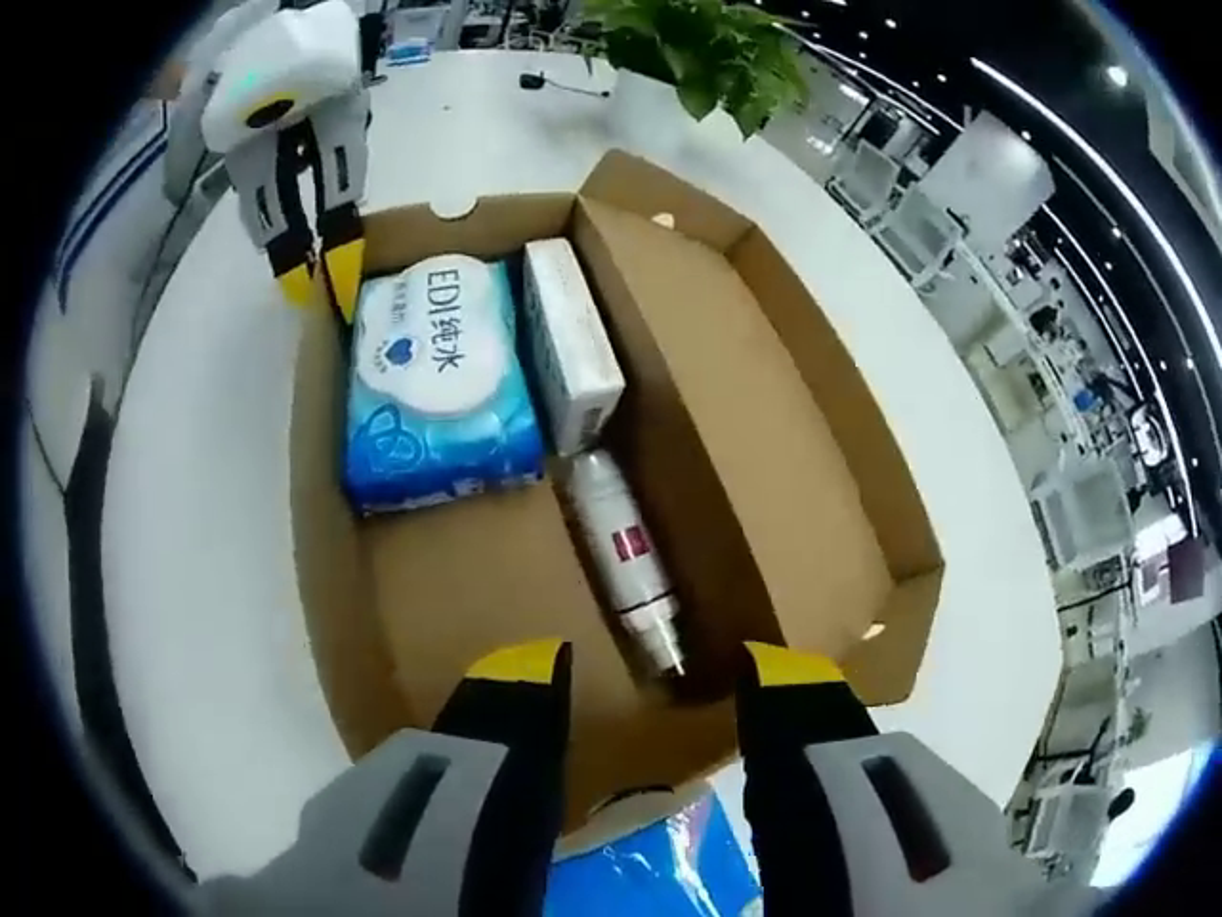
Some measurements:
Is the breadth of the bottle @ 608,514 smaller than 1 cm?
No.
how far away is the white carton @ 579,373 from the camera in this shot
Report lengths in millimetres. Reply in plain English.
The distance between the lens and the white carton @ 579,373 is 181 mm.
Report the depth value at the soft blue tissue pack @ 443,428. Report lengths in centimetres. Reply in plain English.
The camera is separated from the soft blue tissue pack @ 443,428 by 16 cm.
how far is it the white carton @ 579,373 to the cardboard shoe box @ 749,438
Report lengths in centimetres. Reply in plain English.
The actual distance between the white carton @ 579,373 and the cardboard shoe box @ 749,438 is close to 8 cm.
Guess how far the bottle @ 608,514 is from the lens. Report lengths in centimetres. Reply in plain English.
The bottle @ 608,514 appears at a camera distance of 19 cm.
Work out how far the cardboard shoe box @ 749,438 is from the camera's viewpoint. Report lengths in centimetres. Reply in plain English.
The distance from the camera to the cardboard shoe box @ 749,438 is 18 cm.
